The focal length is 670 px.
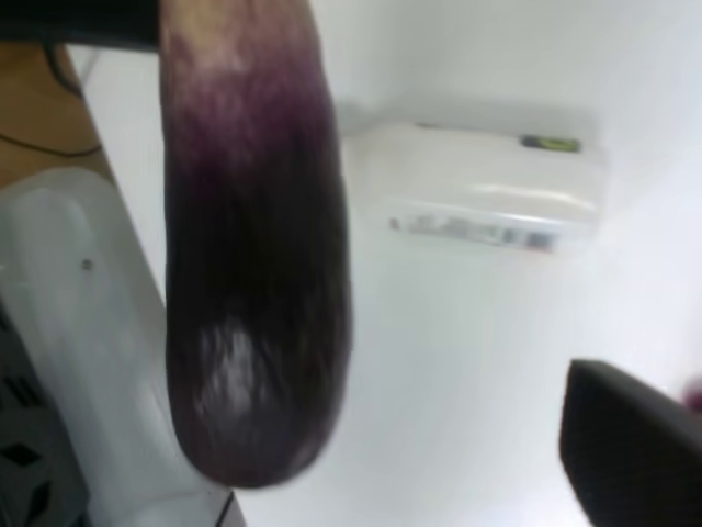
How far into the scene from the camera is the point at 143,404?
0.528 metres

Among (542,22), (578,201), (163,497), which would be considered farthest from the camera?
(163,497)

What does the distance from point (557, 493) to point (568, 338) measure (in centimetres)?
8.4

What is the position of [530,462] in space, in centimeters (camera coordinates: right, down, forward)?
(9.4, 10.1, 36.9)

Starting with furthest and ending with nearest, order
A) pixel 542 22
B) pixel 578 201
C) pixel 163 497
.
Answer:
pixel 163 497
pixel 542 22
pixel 578 201

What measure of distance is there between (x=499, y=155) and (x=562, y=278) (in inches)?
3.09

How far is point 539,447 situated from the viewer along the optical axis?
0.368m

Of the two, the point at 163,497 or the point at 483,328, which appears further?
the point at 163,497

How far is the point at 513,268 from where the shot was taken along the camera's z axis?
0.367 meters

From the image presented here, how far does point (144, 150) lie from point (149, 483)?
0.895ft

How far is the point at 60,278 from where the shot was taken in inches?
21.27

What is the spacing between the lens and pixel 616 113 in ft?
1.161

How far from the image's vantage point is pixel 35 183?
56.4 centimetres

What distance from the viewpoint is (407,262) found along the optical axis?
0.377 m

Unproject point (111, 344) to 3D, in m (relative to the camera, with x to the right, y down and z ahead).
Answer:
(-0.193, 0.052, 0.530)

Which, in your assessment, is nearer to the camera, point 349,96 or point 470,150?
point 470,150

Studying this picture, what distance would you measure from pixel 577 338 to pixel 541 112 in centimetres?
12.2

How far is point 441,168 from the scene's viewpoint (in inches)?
13.40

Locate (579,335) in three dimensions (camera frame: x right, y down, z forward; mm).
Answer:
(119, 31, 362)

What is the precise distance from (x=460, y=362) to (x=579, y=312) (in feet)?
0.227

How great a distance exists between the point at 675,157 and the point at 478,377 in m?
0.153

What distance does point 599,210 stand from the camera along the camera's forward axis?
1.049ft
